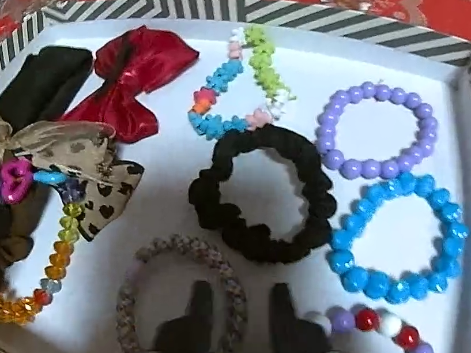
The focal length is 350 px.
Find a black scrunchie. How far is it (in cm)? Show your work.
Location: (253, 240)
Edges: (212, 158), (330, 231)
Apparent span = sqrt((330 - 212)^2 + (231 - 158)^2) = 139 px
Physical span: about 6.2 cm
Distance = focal length * physical span / apparent span = 350 * 6.2 / 139 = 15.6 cm
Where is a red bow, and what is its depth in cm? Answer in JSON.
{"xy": [144, 58], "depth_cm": 19.8}
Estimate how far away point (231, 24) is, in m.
0.211
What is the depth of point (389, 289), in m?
0.127
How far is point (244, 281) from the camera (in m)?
0.142
